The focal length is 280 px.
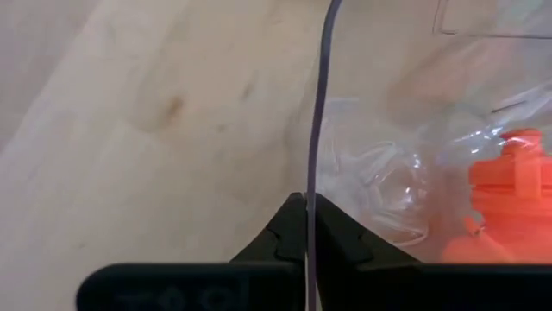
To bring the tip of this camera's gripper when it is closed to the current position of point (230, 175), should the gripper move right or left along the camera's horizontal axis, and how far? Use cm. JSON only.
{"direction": "left", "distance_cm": 4.0}

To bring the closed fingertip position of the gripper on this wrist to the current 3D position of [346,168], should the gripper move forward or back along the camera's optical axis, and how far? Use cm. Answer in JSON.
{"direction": "forward", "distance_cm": 7.6}

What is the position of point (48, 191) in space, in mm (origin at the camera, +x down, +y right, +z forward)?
(21, -137, 164)

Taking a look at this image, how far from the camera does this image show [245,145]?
0.180 meters

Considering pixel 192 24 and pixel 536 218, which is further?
pixel 192 24

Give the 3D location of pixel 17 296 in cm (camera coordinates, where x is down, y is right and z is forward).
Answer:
(8.0, -14.8, 15.7)

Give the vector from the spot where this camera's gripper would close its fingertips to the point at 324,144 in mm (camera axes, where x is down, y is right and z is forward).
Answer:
(-26, 21, 77)

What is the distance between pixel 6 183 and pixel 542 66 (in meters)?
0.373

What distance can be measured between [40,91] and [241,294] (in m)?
0.204

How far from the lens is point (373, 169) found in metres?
0.186

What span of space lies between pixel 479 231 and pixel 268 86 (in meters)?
0.152

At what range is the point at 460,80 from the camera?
0.659ft

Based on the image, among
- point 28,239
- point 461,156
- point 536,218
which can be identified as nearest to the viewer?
point 536,218

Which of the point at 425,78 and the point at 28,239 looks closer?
the point at 28,239

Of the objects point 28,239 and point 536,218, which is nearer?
point 536,218

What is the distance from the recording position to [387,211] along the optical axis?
0.599 ft

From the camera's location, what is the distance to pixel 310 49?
0.628ft

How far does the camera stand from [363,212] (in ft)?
0.597

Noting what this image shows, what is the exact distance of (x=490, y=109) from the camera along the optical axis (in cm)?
19.9

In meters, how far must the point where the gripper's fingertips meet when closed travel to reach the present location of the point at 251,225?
0.076

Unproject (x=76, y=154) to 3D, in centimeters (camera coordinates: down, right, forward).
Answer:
(-0.1, -12.3, 16.8)

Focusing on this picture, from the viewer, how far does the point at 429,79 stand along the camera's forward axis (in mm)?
199

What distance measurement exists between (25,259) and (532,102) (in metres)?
0.352

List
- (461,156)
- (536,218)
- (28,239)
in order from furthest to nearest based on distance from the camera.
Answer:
1. (461,156)
2. (28,239)
3. (536,218)

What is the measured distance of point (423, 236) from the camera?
17.9cm

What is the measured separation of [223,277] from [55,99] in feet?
0.640

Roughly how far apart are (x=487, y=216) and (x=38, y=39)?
28.7 cm
